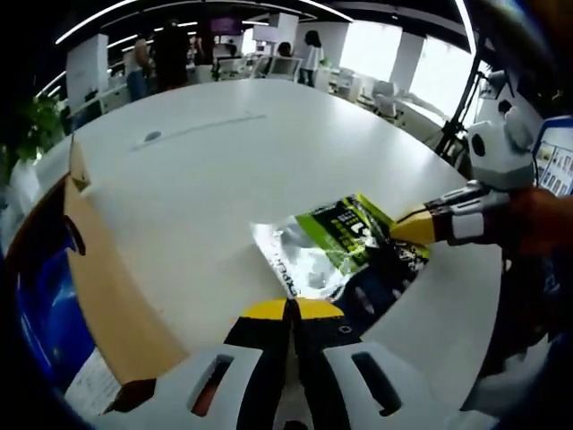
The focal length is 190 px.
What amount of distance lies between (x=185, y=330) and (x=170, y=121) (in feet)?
1.356

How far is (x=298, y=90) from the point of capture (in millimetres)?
627

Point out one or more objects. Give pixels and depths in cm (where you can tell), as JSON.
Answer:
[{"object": "soft foil pouch", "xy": [338, 253], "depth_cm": 14.8}, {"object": "open brown shoe box", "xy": [94, 278]}, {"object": "tripod", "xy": [453, 123]}, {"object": "white table", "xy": [223, 169], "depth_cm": 22.2}]

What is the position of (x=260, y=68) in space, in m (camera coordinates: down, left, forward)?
(-2.047, 0.459, 2.060)

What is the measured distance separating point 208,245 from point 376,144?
368 mm

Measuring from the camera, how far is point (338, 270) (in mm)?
137

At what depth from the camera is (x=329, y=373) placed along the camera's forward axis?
46mm

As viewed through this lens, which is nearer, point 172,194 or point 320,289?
point 320,289

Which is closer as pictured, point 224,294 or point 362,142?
point 224,294

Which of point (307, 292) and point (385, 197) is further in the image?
point (385, 197)

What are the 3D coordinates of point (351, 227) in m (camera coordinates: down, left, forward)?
(0.013, -0.054, 0.170)

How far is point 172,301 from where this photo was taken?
11.1cm

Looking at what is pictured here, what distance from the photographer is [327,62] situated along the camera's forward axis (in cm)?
335.0

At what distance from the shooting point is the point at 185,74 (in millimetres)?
1670

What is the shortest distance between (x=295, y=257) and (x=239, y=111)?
377mm

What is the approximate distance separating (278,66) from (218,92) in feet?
7.904

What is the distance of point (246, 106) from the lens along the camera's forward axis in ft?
1.336

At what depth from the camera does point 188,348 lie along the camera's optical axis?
9.0 cm
